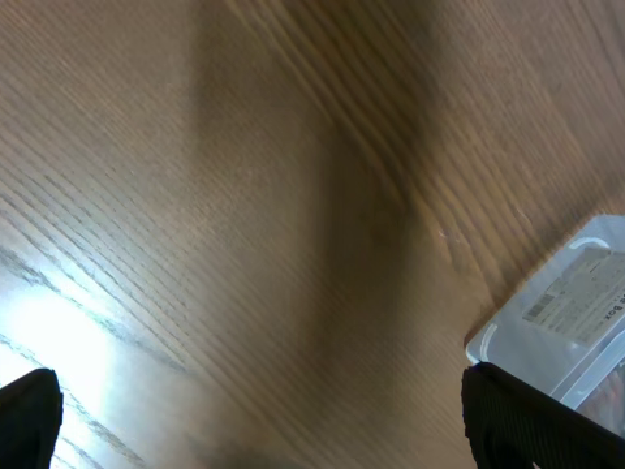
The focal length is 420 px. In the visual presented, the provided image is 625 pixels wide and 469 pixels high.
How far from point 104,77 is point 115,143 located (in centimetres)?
3.7

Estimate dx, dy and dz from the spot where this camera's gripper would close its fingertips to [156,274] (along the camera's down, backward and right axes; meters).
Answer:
(-0.009, -0.164, -0.089)

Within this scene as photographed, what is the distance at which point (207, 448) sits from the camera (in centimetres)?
29.0

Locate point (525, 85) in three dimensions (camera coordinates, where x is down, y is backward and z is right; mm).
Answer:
(-110, -324, 156)

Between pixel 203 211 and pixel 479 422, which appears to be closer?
pixel 479 422

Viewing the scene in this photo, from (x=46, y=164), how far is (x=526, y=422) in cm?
25.3

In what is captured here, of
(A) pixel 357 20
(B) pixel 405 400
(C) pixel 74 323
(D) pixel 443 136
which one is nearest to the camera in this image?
(C) pixel 74 323

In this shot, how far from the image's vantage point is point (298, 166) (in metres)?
0.277

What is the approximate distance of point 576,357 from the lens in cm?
28.5

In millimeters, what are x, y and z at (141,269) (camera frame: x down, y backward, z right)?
(21, -255, -107)

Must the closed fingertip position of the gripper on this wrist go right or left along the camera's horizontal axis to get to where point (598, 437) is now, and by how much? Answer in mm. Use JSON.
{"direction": "right", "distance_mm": 52}

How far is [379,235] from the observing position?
305 millimetres

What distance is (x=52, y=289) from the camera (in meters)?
0.240

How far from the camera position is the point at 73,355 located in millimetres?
250

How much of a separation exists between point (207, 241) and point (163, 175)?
0.049 m

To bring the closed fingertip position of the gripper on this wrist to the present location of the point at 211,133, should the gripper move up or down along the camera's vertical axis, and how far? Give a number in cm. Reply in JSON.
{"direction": "up", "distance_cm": 9.6}

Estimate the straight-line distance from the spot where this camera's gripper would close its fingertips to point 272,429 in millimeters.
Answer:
237

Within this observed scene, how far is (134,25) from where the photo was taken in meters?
0.231

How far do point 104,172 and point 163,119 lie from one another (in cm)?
4.7

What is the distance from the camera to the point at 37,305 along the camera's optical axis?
23.8cm

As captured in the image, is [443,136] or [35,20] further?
[443,136]

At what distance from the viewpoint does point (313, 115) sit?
0.275 meters

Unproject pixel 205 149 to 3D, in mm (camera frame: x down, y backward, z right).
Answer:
(-53, -256, -66)

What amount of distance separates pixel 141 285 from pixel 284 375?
0.390ft

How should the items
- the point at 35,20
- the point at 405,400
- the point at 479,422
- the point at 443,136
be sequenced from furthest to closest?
the point at 405,400
the point at 443,136
the point at 35,20
the point at 479,422

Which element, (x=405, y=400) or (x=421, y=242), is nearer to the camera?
(x=421, y=242)

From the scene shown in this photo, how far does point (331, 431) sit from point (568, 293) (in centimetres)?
20.7
